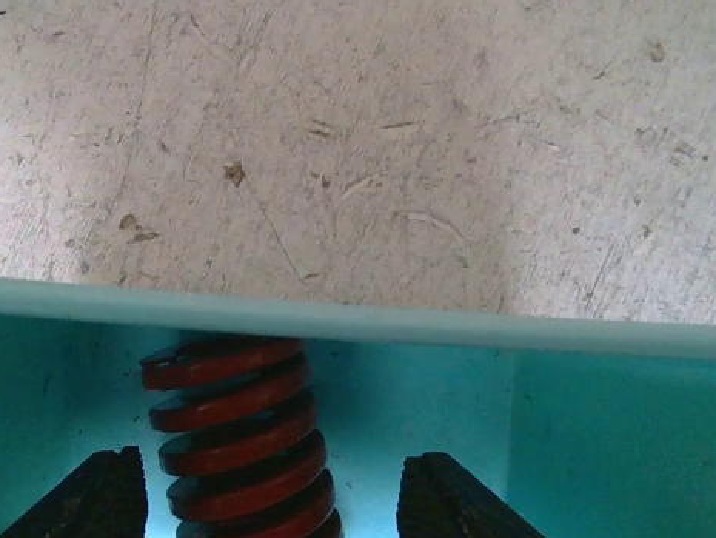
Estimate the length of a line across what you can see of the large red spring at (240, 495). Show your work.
True span: about 2.8 cm
Opposite edges: (172, 509), (330, 477)
Span in pixels = sqrt((330 - 172)^2 + (509 - 477)^2) = 161 px
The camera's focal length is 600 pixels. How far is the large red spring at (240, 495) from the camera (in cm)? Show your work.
Distance from the camera = focal length * true span / span in pixels = 600 * 2.8 / 161 = 10.4 cm
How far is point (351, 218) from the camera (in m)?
0.13
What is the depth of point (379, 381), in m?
0.12
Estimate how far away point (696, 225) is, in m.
0.13
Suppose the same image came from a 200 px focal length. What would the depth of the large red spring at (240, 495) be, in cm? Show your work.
Distance from the camera = focal length * true span / span in pixels = 200 * 2.8 / 161 = 3.5 cm
